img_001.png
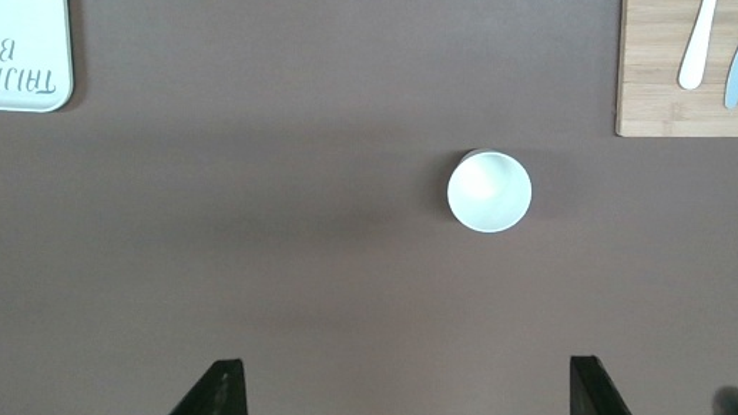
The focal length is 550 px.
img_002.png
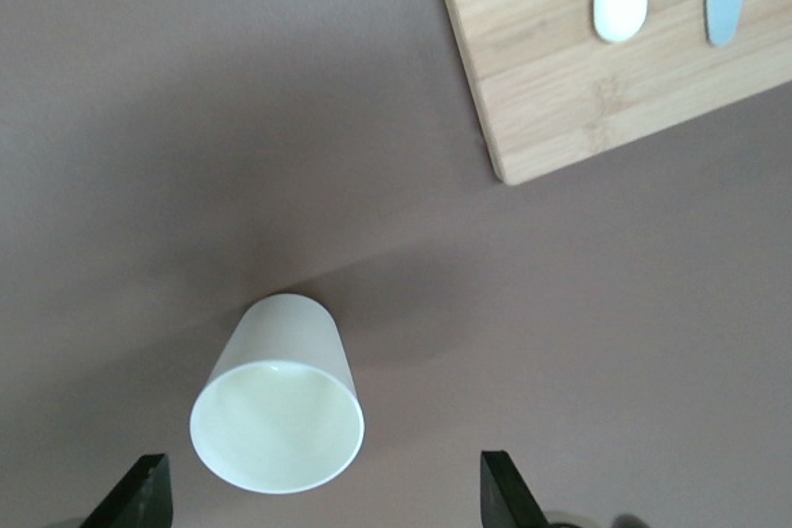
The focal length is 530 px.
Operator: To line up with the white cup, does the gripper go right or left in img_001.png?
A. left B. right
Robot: B. right
